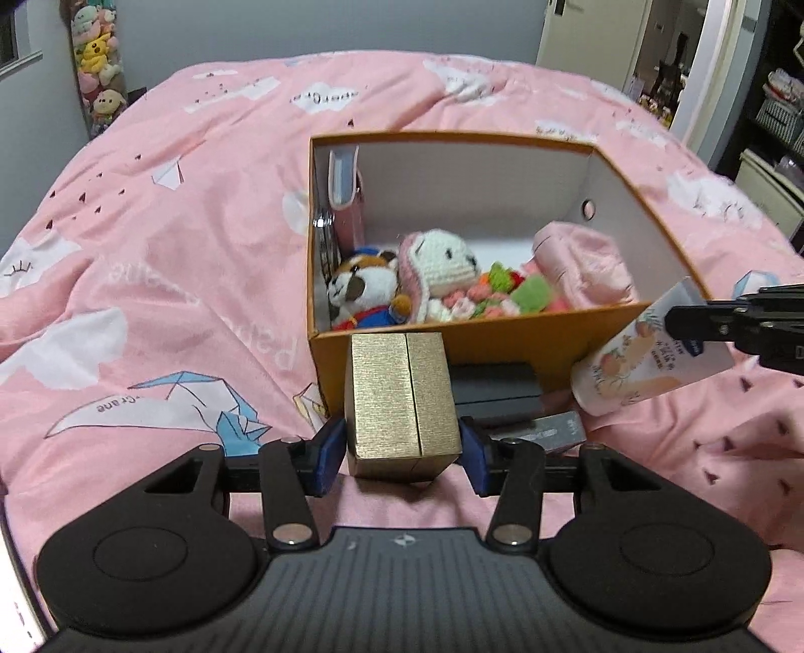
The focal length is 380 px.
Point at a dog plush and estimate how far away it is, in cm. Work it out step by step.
Location: (436, 261)
Edge pixels: (399, 277), (480, 273)
Size in pixels = √((480 − 399)² + (277 − 273)²) = 81 px
Physical size ≈ 5.9 cm
Distance from the camera = focal length × physical size ÷ size in pixels = 380 × 5.9 ÷ 81 = 27.7 cm
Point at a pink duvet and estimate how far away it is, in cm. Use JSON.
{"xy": [160, 259], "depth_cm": 24.3}
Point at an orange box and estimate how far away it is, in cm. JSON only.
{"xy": [492, 189], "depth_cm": 36.8}
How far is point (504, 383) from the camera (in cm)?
22.2
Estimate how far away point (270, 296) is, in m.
0.29
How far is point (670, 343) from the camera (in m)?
0.17
